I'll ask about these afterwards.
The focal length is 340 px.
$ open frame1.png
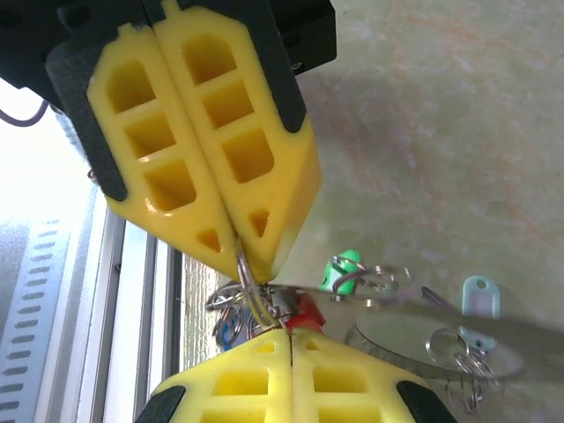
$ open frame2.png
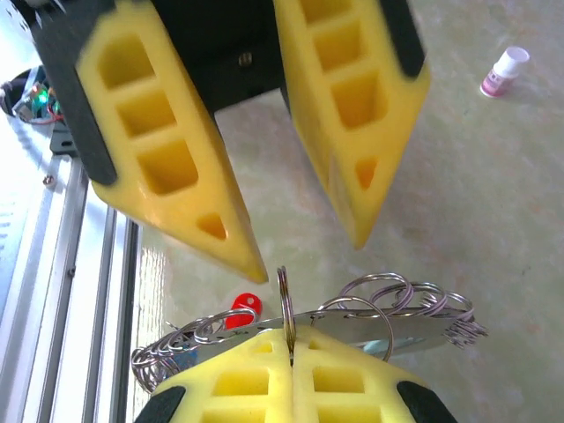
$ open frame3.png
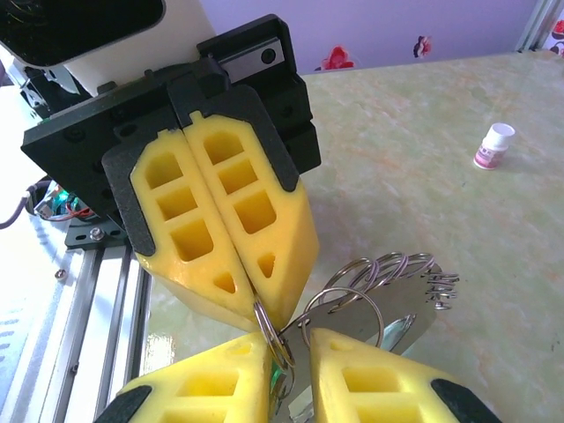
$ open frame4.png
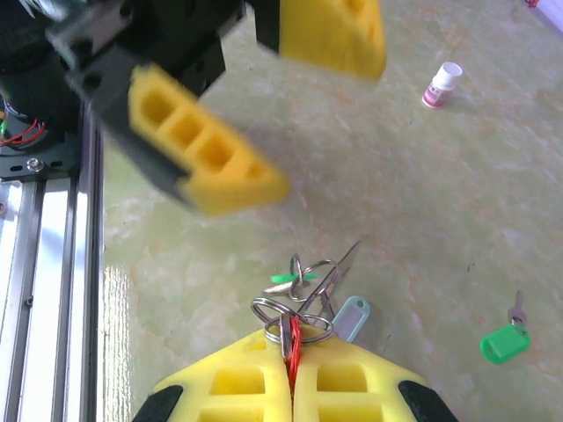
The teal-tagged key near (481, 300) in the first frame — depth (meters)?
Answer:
0.224
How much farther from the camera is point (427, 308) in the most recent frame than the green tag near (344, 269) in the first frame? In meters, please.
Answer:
0.067
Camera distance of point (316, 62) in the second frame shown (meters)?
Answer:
0.073
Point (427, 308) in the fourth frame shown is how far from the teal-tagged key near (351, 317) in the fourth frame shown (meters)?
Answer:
0.072
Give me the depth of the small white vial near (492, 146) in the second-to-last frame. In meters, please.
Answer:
0.399
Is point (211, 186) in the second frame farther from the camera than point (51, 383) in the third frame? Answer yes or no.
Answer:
no
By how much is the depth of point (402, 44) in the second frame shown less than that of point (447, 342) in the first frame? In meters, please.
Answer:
0.144
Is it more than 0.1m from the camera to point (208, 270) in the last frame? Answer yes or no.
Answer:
yes
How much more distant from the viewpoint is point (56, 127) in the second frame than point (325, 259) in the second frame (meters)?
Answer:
0.051
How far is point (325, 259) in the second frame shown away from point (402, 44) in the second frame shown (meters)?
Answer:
0.238
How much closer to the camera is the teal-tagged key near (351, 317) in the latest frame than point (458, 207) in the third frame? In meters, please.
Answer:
0.089
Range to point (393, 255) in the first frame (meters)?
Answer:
0.248
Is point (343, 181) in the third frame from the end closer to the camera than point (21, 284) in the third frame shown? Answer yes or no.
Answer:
yes
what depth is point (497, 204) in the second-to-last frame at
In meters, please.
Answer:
0.383
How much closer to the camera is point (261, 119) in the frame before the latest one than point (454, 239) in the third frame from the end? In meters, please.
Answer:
0.209
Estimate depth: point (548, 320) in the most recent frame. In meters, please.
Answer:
0.311
